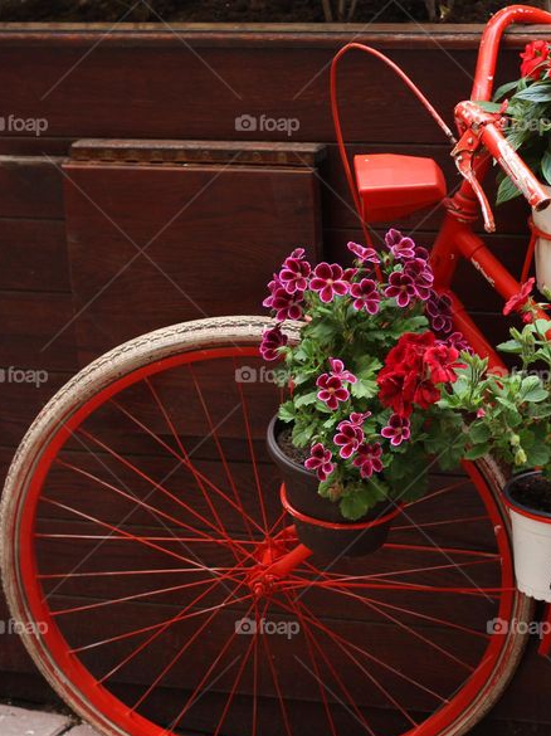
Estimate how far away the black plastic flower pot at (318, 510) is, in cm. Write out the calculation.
Edges: (266, 437), (390, 531)
Real span ≈ 25.8 cm
Span in the image = √((390 - 266)² + (531 - 437)²) = 156 px
Focal length ≈ 1530 px
Depth = focal length · real span / span in the image = 1530 · 25.8 / 156 = 253.0 cm
